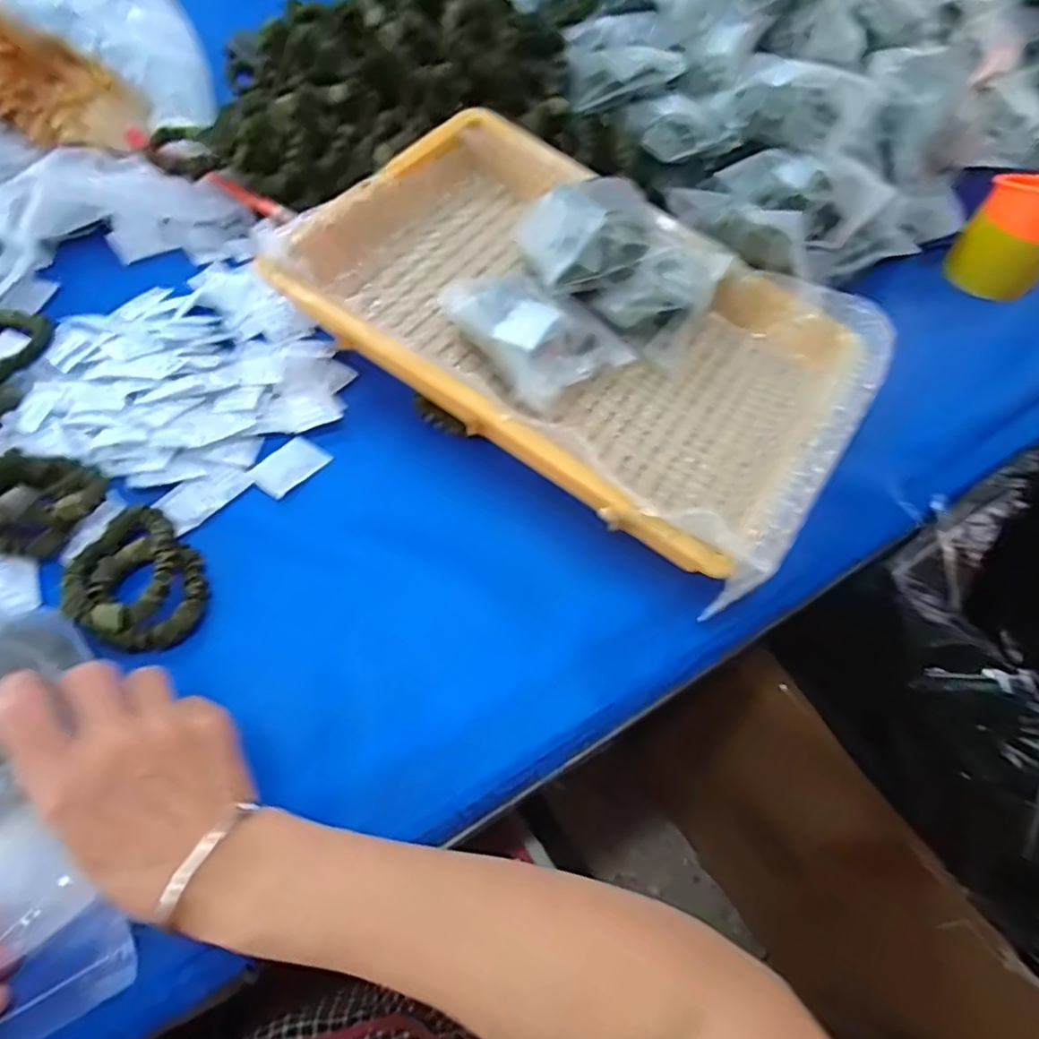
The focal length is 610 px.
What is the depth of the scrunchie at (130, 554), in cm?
36.6
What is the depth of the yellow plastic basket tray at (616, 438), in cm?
46.8
